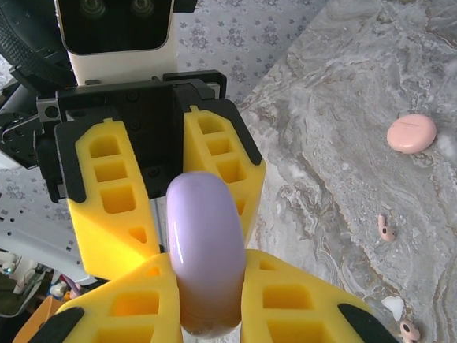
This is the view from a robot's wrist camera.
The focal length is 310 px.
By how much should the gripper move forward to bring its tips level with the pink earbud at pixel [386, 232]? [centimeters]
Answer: 18.3
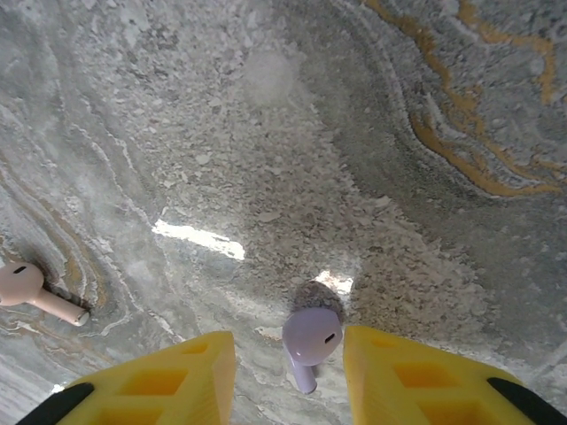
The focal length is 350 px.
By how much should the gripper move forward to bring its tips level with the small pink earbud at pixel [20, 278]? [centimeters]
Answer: 2.6
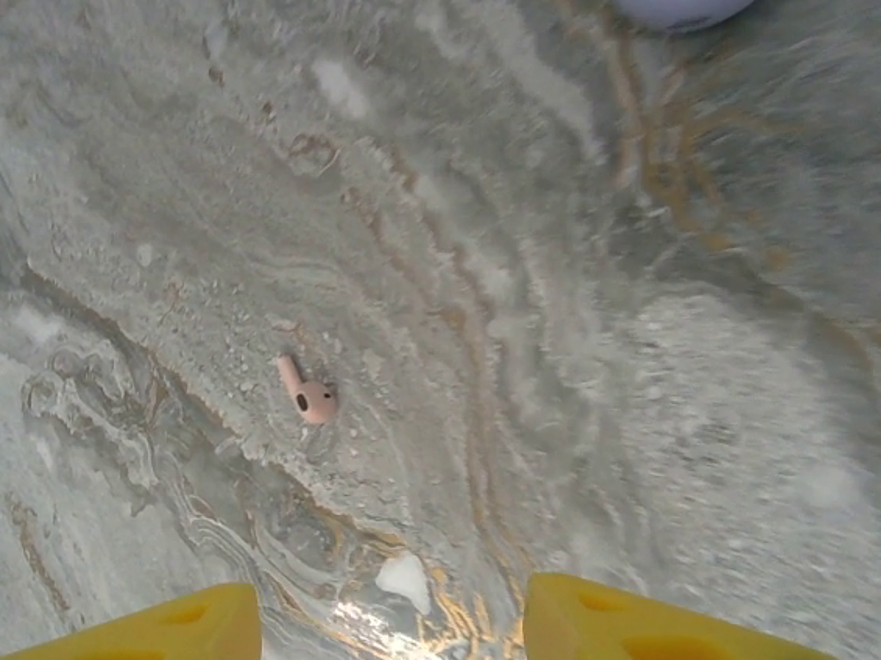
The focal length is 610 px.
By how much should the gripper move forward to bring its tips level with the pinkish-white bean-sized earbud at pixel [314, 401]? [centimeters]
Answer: 11.9
